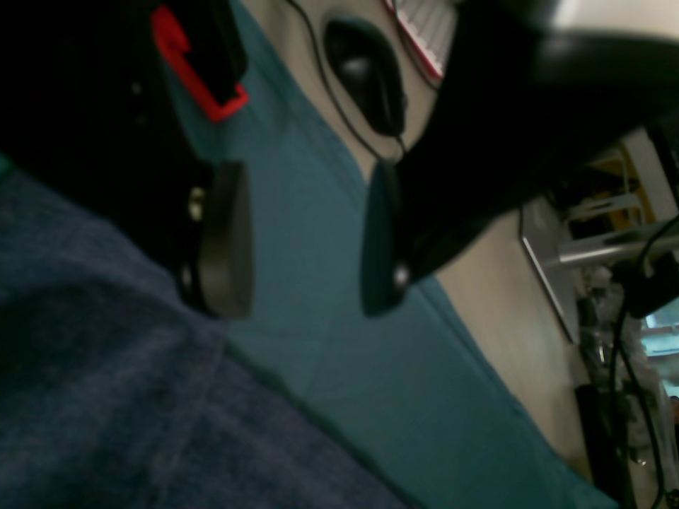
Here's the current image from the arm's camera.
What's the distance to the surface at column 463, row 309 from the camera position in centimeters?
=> approximately 38.5 cm
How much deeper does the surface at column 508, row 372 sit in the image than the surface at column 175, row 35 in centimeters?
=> approximately 25.7 cm
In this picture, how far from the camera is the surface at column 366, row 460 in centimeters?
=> approximately 21.2 cm
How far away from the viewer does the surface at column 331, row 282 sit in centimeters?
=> approximately 23.0 cm
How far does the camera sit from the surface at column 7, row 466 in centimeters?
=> approximately 9.4 cm
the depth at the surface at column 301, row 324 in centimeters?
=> approximately 19.9 cm
